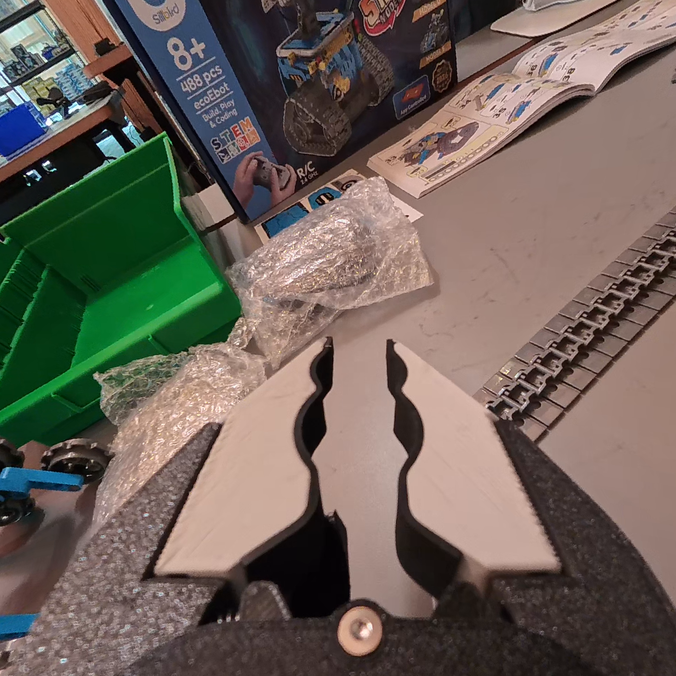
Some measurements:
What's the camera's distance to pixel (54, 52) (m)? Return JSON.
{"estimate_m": 4.30}

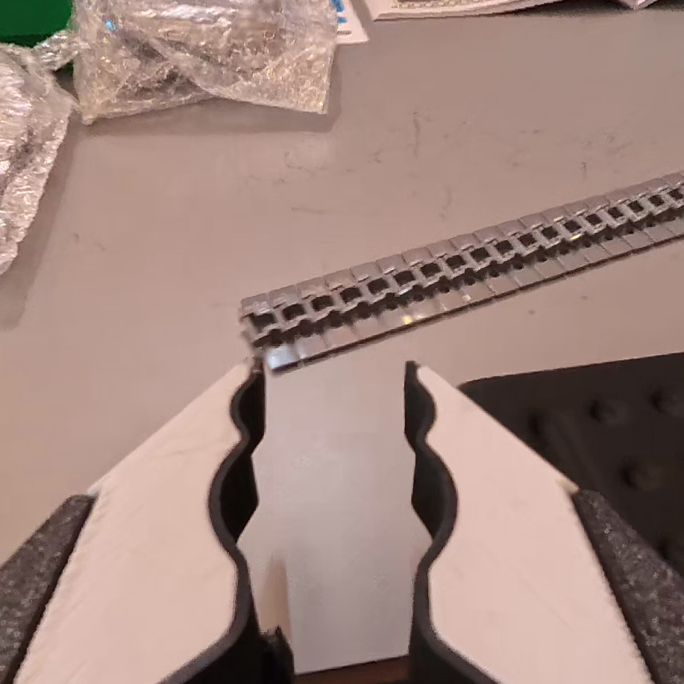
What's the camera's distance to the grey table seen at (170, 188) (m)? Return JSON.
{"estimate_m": 0.30}

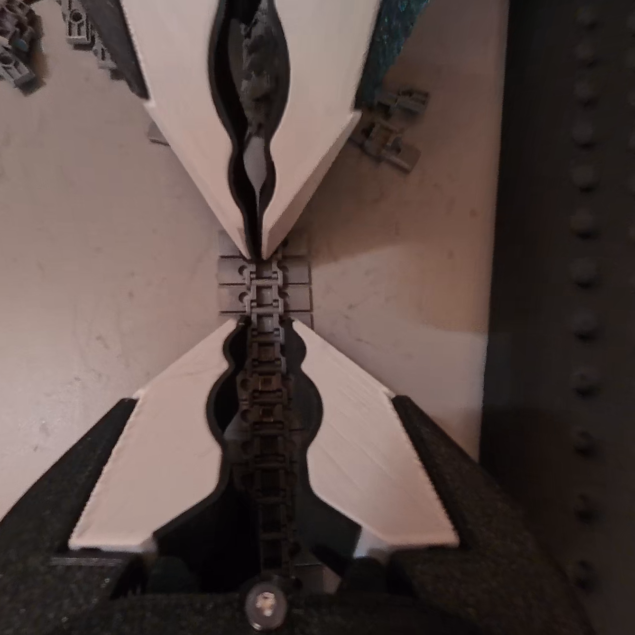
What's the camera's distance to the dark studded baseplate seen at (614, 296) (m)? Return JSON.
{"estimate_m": 0.17}

